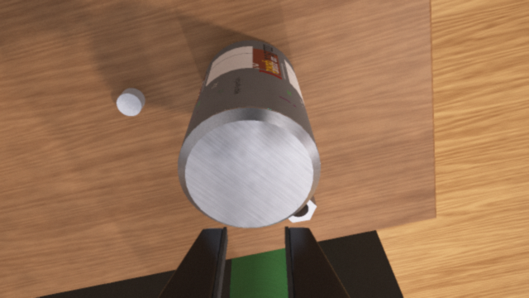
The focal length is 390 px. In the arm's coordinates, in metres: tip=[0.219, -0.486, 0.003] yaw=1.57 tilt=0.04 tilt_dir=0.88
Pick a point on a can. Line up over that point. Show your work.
Can: pixel (249, 140)
Where the gripper would land: (255, 168)
Gap right in the image: about -0.002 m
Gap up in the image: about 0.015 m
Image right, in the arm's axes = (cos(yaw), sin(yaw)) = (cos(1.57), sin(1.57)) = (0.001, 1.000)
Image up, in the arm's axes = (-sin(yaw), cos(yaw)) = (-1.000, 0.001)
Move = gap right * image right + gap up * image up = -0.002 * (0.001, 1.000) + 0.015 * (-1.000, 0.001) = (-0.015, -0.002) m
New position = tip + move = (0.219, -0.486) + (-0.015, -0.002) = (0.204, -0.488) m
Length of the move = sqrt((-0.015)^2 + (-0.002)^2) = 0.015 m
Lined up before the move (within 0.02 m)? 0.015 < 0.02, so yes
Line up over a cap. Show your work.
Cap: pixel (131, 102)
Where the gripper would land: (255, 168)
Gap right in the image: about -0.088 m
Gap up in the image: about -0.012 m, ignoring height (the point only appears above the landing spot because of the viewpoint)
Image right, in the arm's axes = (cos(yaw), sin(yaw)) = (cos(1.57), sin(1.57)) = (0.001, 1.000)
Image up, in the arm's axes = (-sin(yaw), cos(yaw)) = (-1.000, 0.001)
Move = gap right * image right + gap up * image up = -0.088 * (0.001, 1.000) + (-0.012) * (-1.000, 0.001) = (0.012, -0.088) m
New position = tip + move = (0.219, -0.486) + (0.012, -0.088) = (0.231, -0.574) m
Length of the move = sqrt(0.012^2 + (-0.088)^2) = 0.089 m
Lined up before the move (within 0.02 m)? 0.089 >= 0.02, so no
